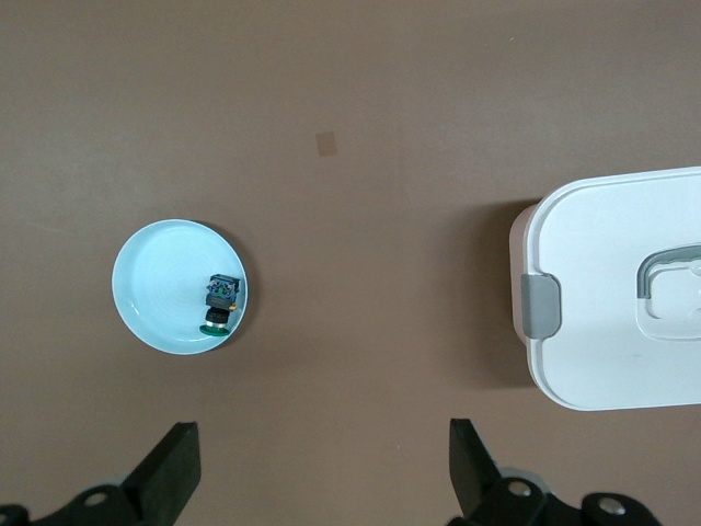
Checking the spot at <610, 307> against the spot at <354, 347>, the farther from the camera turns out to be the spot at <354, 347>.
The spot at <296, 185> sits 56.3 centimeters from the camera.
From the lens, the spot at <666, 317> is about 41.7 centimeters away.
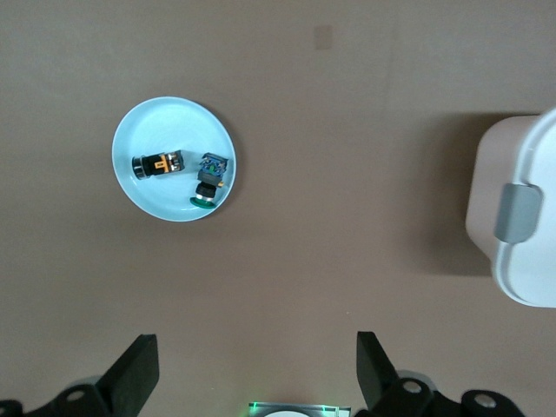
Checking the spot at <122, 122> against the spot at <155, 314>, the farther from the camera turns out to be the spot at <155, 314>.
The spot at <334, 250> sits 54.7 centimeters from the camera.
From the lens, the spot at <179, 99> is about 47.0 centimeters away.
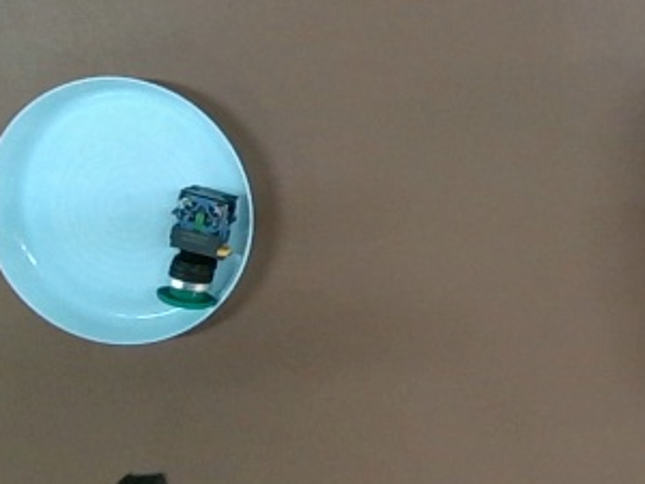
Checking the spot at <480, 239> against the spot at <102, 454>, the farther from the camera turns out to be the spot at <102, 454>.
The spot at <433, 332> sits 59.3 centimeters from the camera.
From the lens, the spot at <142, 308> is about 62.4 centimeters away.
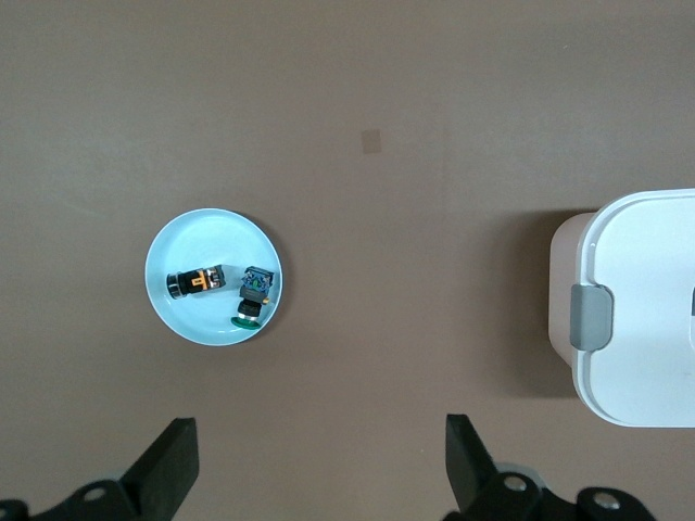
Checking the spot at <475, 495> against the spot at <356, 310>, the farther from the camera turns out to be the spot at <356, 310>.
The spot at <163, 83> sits 54.6 centimeters from the camera.
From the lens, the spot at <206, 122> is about 55.0 centimeters away.
